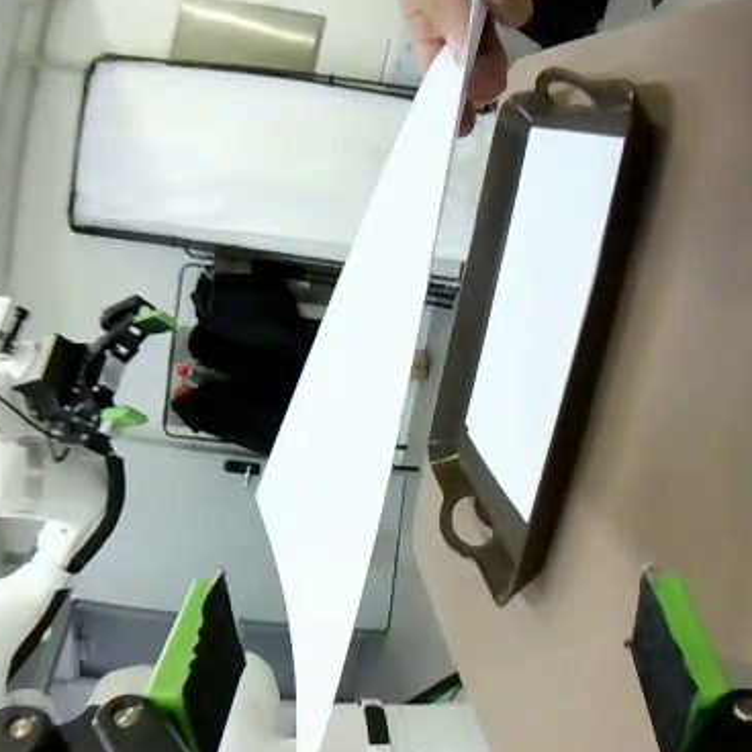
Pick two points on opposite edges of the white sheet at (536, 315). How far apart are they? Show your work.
Real size: about 30.1 cm
Edge pixels: (499, 484), (578, 133)
Size in the image = sqrt((578 - 499)^2 + (484 - 133)^2) = 360 px
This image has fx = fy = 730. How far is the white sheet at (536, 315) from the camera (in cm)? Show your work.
Distance = focal length * real size / size in the image = 730 * 30.1 / 360 = 61.0 cm
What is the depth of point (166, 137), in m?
3.774
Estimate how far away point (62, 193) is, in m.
3.865
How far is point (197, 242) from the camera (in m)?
3.957
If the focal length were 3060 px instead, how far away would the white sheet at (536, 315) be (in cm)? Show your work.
Distance = focal length * real size / size in the image = 3060 * 30.1 / 360 = 255.8 cm
